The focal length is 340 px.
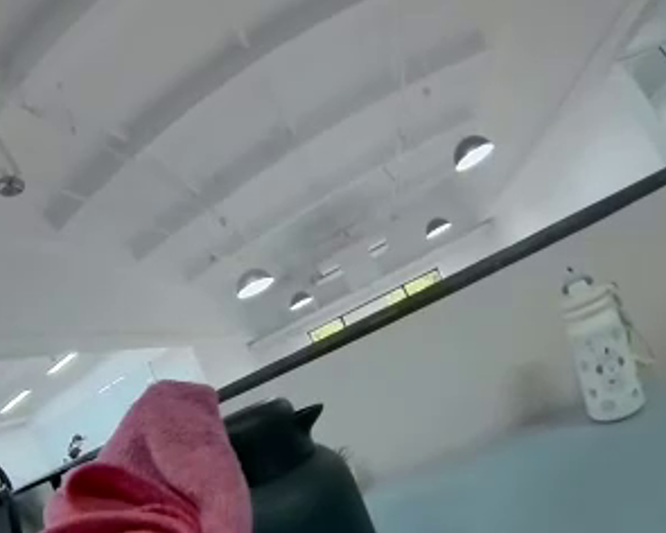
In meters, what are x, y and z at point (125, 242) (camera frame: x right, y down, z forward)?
(-2.690, -0.453, 4.040)

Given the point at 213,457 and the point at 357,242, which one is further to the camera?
the point at 357,242

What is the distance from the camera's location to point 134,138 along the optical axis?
9.920ft

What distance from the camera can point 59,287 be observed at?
276.8 centimetres

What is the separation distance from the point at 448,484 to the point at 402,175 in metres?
5.809

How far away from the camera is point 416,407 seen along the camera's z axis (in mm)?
522

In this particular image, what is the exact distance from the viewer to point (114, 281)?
3.621 m

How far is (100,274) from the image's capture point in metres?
3.437

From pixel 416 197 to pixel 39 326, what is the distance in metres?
5.977

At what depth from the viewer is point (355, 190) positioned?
5.693 meters

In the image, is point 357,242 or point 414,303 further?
point 357,242

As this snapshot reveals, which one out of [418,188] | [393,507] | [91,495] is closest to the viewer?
[91,495]

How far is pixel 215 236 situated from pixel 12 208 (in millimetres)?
2840

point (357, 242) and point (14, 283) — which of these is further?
point (357, 242)

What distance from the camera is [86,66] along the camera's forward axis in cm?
216.6

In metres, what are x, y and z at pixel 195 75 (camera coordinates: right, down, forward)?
(-1.148, -1.859, 2.999)

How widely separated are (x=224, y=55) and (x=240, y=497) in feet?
12.061

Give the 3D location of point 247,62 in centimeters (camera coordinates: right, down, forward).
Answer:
(-66.9, -192.3, 305.7)

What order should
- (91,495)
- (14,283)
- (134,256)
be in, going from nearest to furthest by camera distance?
1. (91,495)
2. (14,283)
3. (134,256)

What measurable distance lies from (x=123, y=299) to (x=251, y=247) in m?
2.379

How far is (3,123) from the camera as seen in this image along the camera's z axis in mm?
1838

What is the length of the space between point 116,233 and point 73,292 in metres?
1.174

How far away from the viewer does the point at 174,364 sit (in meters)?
4.972
